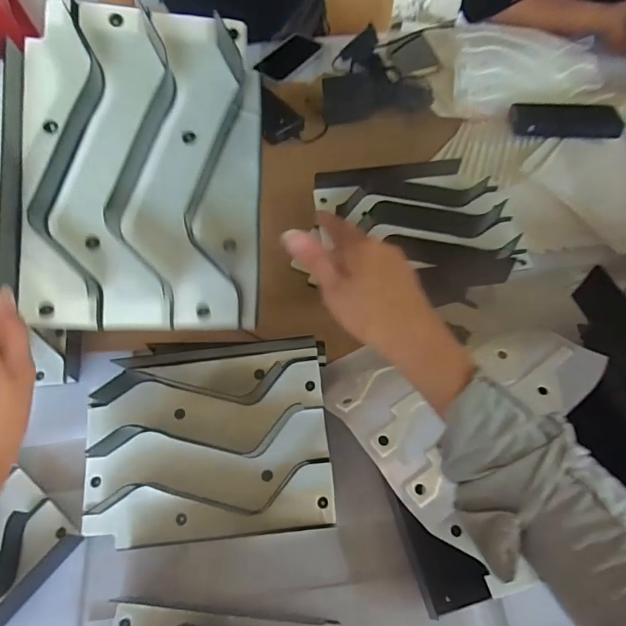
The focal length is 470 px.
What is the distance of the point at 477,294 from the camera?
2.053ft

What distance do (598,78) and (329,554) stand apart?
35.51 inches

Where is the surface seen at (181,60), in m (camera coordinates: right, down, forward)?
(-0.109, -0.208, 0.389)

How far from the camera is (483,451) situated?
26.9cm

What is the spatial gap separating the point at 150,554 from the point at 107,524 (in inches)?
2.26

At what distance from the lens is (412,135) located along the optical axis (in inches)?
30.99

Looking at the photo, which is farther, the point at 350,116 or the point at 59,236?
the point at 350,116

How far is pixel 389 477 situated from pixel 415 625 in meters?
0.163

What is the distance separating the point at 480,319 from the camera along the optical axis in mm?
624

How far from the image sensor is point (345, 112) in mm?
807

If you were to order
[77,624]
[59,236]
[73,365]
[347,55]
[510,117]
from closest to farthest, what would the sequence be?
[59,236], [77,624], [73,365], [510,117], [347,55]

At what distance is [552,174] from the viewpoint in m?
0.669

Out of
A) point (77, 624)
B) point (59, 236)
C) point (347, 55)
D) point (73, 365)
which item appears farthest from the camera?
point (347, 55)

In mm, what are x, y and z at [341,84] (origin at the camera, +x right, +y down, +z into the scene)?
(48, -390, 802)

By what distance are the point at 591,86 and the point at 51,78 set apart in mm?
867

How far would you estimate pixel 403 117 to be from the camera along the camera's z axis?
2.634 ft

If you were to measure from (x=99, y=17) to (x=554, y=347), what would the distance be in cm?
54.5

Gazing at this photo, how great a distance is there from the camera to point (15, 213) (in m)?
0.355

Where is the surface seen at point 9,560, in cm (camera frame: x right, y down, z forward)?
(-30.2, 24.6, 46.8)

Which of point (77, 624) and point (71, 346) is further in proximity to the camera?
point (71, 346)

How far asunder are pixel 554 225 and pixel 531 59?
36.0cm

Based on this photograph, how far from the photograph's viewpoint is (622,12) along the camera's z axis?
0.831 metres
